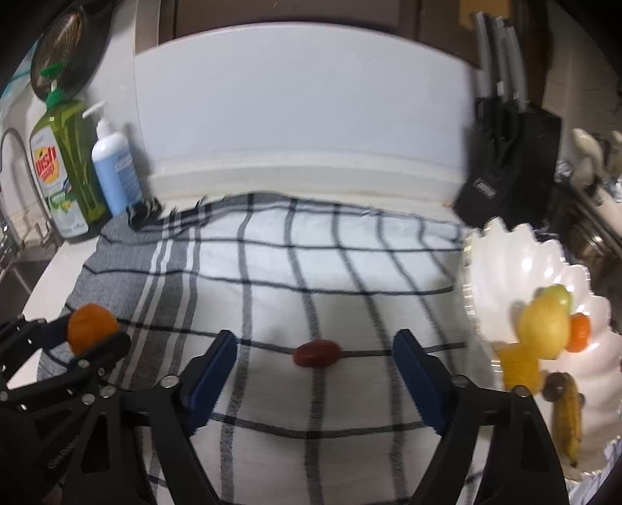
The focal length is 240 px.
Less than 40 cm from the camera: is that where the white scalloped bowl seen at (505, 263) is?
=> yep
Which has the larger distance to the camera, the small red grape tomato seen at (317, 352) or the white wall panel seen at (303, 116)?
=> the white wall panel
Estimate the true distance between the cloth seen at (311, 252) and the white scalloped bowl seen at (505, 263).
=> 22.5 cm
